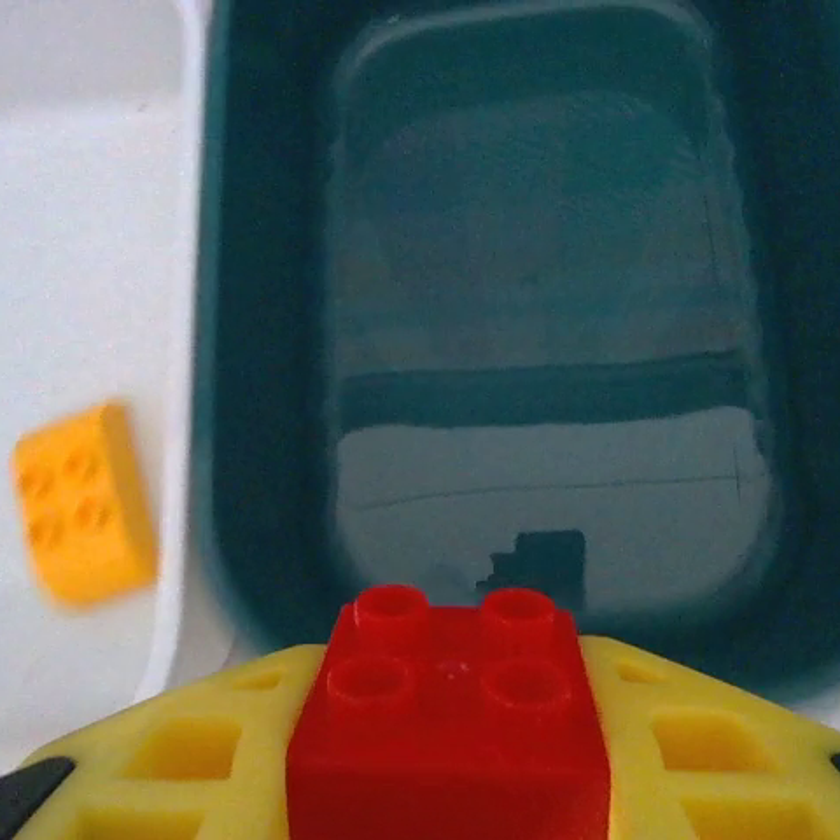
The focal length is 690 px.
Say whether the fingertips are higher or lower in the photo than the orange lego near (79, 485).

Lower.

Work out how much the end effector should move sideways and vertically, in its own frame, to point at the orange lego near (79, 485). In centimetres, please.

11.1 left, then 3.7 down

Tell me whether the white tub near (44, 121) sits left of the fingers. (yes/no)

Yes.

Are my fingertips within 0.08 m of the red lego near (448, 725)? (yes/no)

Yes.

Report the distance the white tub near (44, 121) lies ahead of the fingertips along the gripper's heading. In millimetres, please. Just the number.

219

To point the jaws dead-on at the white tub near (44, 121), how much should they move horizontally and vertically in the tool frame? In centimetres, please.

15.4 left, then 6.1 up

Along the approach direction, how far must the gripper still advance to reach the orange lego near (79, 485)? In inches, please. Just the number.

4.4

